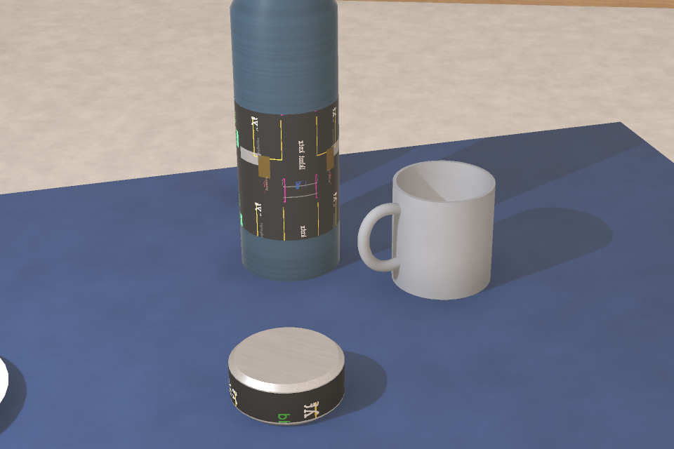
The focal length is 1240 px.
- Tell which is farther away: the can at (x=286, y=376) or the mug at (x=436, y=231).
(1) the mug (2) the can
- 1
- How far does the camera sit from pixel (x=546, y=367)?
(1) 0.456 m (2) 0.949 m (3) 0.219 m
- 2
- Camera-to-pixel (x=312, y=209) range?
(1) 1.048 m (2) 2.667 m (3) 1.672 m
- 1
